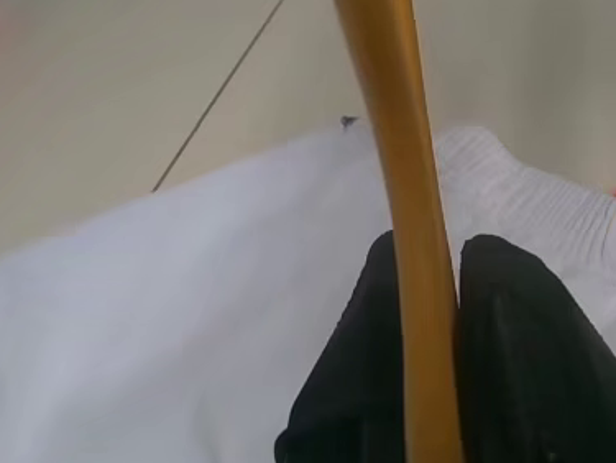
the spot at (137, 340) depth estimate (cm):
25.2
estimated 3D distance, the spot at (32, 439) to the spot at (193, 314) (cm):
6.7
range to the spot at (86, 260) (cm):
28.5
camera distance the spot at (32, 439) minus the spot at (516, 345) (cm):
17.1
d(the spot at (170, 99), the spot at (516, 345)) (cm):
31.9
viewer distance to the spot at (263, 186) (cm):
28.9
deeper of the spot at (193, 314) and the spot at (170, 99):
spot at (170, 99)
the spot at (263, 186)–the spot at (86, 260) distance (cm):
8.0
